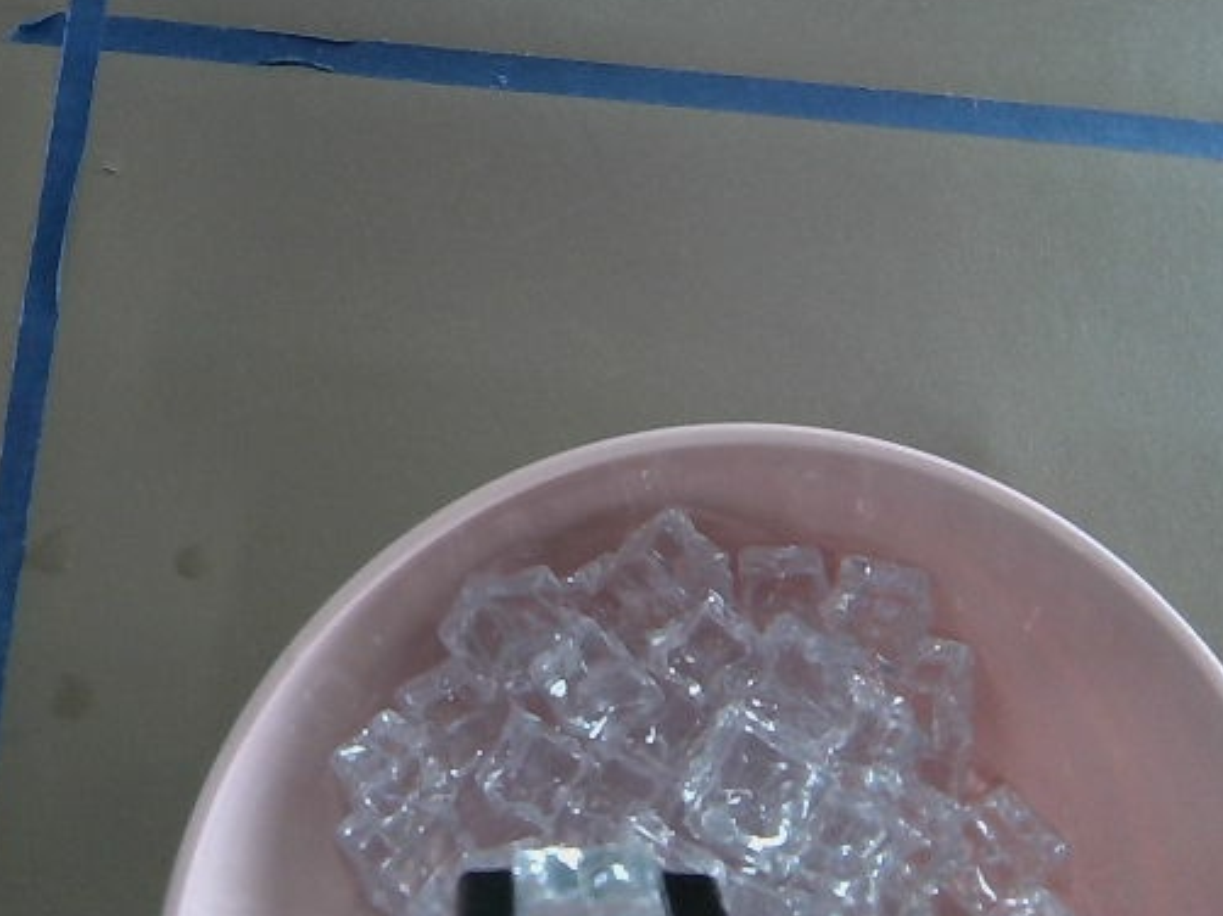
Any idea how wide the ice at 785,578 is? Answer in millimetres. roughly 20 millimetres
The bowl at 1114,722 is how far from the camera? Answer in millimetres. roughly 224 millimetres
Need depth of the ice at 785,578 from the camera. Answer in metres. roughly 0.254 metres
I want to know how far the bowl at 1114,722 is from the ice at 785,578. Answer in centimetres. roughly 6.9 centimetres
